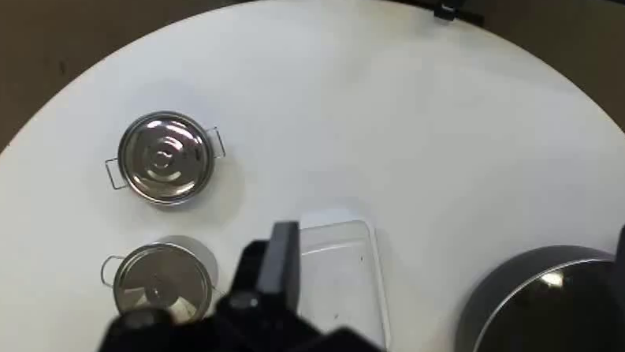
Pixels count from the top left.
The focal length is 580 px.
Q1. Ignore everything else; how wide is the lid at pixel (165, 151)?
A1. 10.2 cm

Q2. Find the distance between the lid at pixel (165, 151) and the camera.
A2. 62.4 cm

